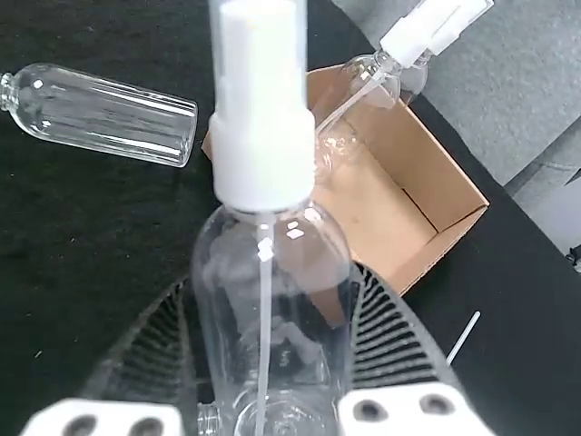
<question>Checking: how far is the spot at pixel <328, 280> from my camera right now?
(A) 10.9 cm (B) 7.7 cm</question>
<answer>A</answer>
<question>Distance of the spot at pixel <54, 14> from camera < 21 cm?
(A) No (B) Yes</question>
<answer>A</answer>
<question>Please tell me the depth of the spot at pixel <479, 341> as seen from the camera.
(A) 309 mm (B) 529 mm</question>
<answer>A</answer>
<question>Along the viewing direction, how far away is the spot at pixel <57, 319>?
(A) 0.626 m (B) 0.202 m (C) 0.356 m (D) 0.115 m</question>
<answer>B</answer>
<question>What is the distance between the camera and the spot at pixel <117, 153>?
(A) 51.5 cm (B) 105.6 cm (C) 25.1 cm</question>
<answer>C</answer>
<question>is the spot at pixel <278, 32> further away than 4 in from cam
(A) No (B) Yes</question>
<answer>A</answer>
